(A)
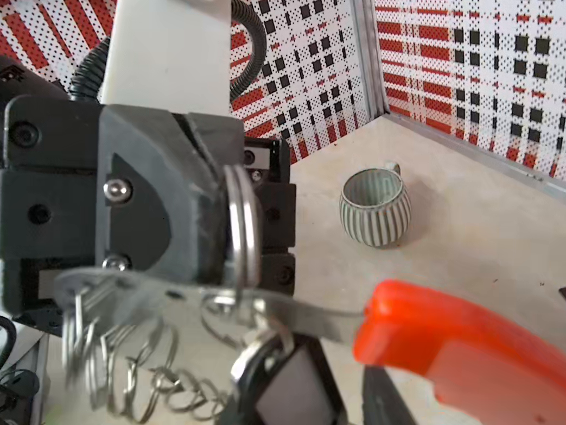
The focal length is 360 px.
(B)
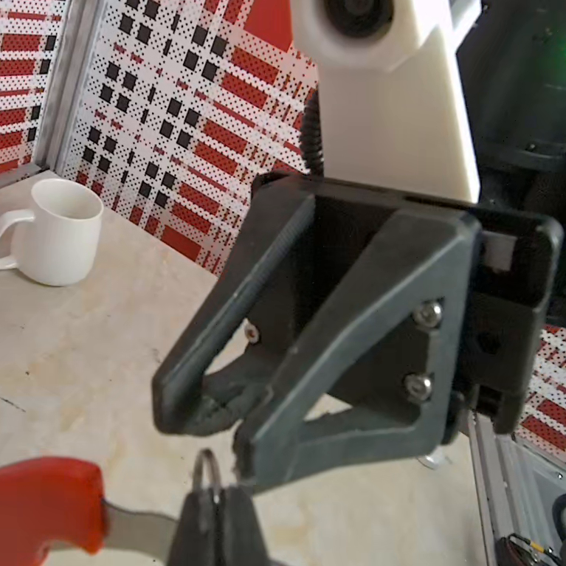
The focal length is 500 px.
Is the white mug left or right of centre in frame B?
left

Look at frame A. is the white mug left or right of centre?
right

